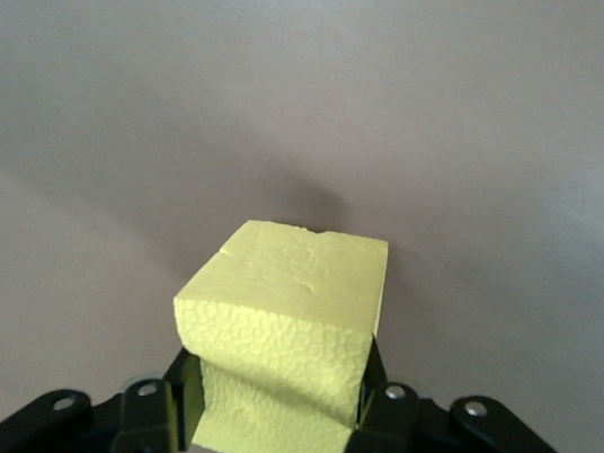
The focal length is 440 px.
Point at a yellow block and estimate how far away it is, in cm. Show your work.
Pixel: (277, 316)
Edges: (178, 329), (366, 359)
Apparent span = √((366 − 178)² + (359 − 329)²) = 190 px
Physical span ≈ 5.6 cm
Distance from the camera = focal length × physical span ÷ apparent span = 440 × 5.6 ÷ 190 = 13.0 cm
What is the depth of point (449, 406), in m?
0.223
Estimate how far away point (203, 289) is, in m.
0.129
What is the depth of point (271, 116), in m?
0.205
